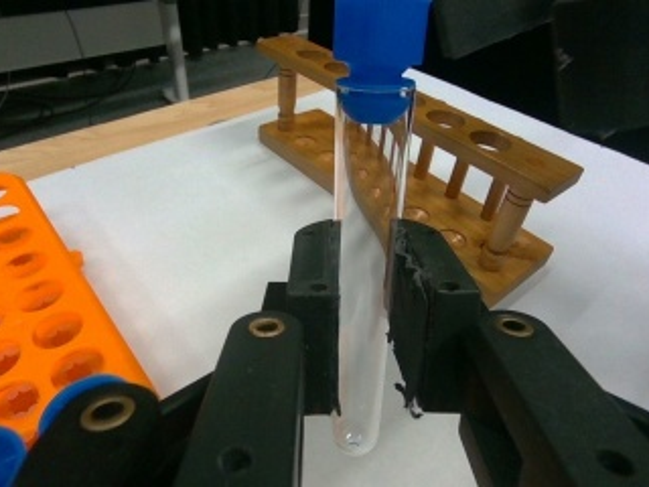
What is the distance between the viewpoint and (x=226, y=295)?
9.99 inches

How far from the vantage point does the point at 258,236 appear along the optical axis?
0.294m

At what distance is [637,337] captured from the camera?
0.251 m

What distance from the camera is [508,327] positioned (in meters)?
0.073

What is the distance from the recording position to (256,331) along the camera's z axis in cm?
7.1

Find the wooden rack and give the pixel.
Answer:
(441, 161)

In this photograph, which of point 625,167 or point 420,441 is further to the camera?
point 625,167

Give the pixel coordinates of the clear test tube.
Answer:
(364, 252)

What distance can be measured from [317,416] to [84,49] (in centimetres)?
170.5

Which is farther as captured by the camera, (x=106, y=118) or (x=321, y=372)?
(x=106, y=118)

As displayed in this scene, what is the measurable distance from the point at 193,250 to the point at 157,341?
70 millimetres

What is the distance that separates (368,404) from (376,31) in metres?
0.077

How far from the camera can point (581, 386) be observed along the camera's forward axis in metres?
0.059

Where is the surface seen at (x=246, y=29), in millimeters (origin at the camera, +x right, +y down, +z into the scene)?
(-415, -1134, 2324)

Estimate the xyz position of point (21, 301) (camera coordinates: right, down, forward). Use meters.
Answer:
(-0.126, 0.024, 0.180)

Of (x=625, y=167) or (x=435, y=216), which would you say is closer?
(x=435, y=216)

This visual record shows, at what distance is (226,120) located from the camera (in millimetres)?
455

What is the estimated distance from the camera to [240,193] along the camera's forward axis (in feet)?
1.074

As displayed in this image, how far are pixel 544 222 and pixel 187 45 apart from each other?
222.0 cm
